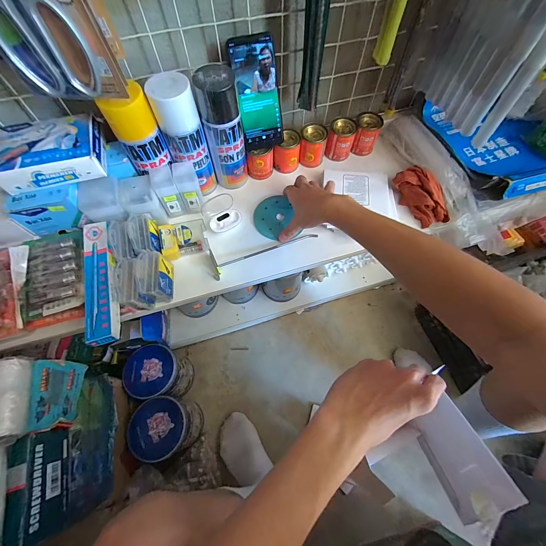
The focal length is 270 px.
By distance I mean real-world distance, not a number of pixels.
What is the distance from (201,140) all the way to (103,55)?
0.166m

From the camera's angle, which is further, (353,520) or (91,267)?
(353,520)

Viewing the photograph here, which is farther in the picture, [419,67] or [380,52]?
[419,67]

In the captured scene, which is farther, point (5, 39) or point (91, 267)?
point (91, 267)

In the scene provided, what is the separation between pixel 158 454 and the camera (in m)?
0.526

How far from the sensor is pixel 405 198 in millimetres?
527

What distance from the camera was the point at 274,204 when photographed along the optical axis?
533 millimetres

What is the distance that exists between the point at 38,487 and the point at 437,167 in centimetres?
78.9

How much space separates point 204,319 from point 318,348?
335mm

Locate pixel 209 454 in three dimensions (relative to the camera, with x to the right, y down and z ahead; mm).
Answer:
(-147, 423, 629)

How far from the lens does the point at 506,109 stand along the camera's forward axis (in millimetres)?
390

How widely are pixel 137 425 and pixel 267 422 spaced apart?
0.989ft

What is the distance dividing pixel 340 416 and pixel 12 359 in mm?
415

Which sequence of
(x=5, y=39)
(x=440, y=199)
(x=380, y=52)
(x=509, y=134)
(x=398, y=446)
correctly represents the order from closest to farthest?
(x=5, y=39), (x=380, y=52), (x=440, y=199), (x=509, y=134), (x=398, y=446)

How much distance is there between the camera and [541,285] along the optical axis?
666 millimetres

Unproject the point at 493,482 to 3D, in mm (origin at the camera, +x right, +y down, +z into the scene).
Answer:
(243, 230, 295)

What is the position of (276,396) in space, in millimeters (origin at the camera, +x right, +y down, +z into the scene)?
(8, 326, 710)

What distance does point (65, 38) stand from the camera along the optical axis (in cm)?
27.5

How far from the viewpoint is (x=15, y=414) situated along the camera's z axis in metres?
0.333

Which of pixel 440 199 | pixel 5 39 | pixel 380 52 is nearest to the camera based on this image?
pixel 5 39

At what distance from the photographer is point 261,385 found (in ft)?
2.393

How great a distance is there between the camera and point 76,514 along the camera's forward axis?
1.251 feet

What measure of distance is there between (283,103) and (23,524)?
0.732m
